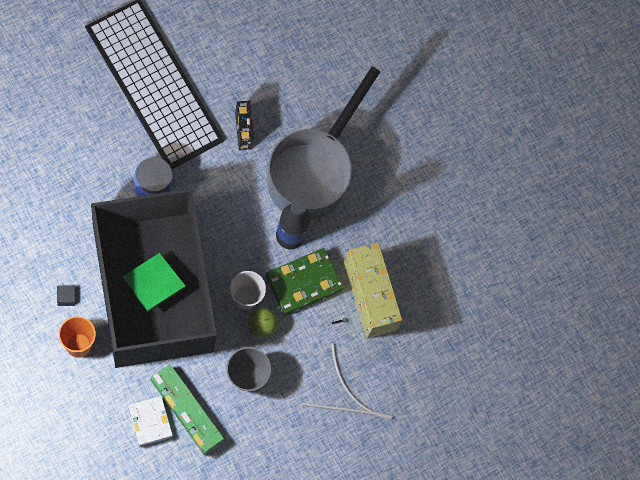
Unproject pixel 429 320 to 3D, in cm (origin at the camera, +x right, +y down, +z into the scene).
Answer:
(22.5, 16.5, 401.3)

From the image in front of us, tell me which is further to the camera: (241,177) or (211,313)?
(241,177)

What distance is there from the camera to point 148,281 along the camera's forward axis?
3.92 m

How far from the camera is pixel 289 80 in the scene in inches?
162.04

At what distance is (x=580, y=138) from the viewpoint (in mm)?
4142

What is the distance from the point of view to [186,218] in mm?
4017

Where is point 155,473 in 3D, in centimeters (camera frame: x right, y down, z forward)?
(-32.7, 46.4, 388.4)

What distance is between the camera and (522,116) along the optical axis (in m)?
4.14

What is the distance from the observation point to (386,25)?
416.7 cm

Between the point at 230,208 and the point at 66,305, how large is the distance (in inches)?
15.43

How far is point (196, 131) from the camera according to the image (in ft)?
13.29

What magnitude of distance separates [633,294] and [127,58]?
116.3 centimetres

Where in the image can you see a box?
(372, 290)

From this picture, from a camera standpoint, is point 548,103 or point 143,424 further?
point 548,103

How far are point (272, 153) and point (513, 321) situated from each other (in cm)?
60.6

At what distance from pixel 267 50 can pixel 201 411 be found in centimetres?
79.0

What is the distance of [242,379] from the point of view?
3943 millimetres
